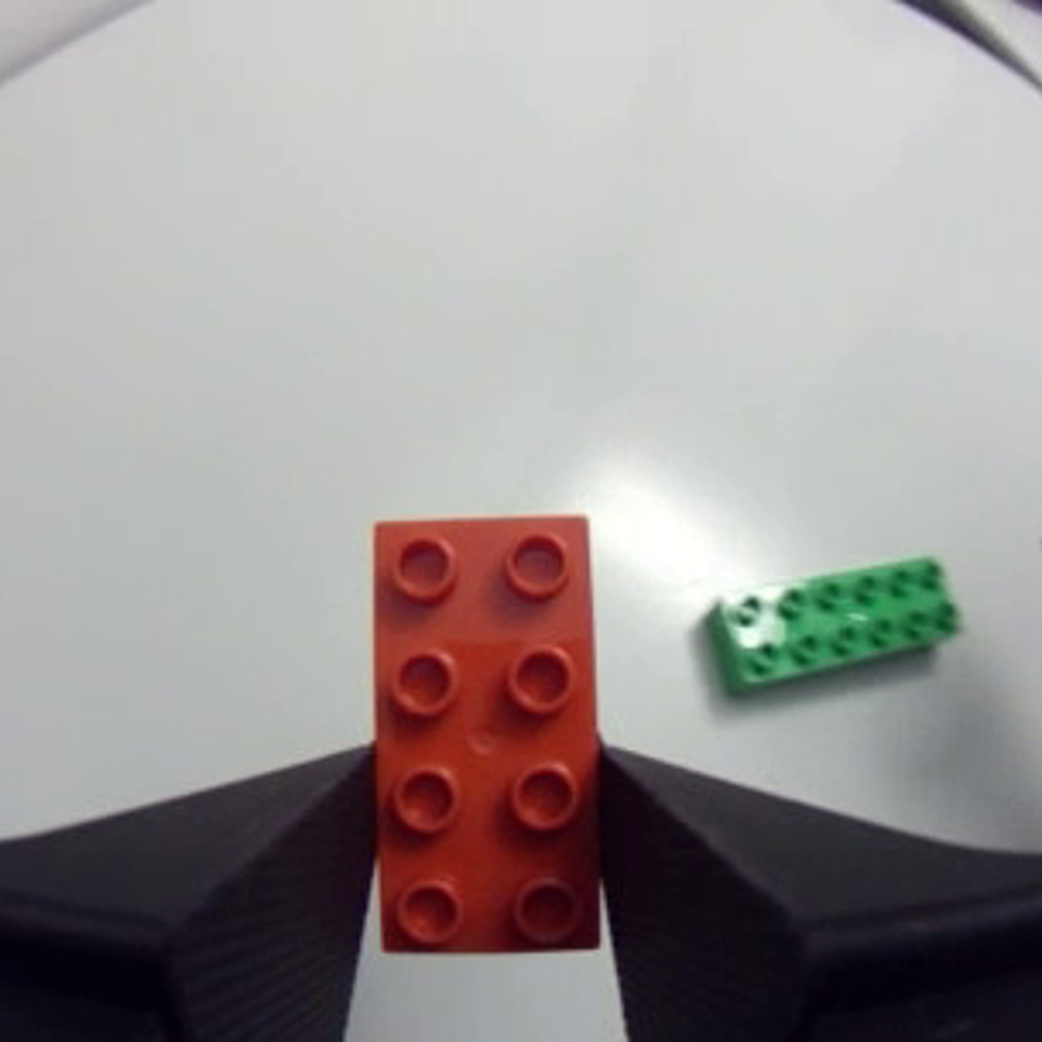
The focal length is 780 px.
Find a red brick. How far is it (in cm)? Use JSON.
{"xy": [488, 728], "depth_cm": 10.9}
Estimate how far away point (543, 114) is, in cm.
37.2
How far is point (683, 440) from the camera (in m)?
0.29
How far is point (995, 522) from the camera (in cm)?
28.7
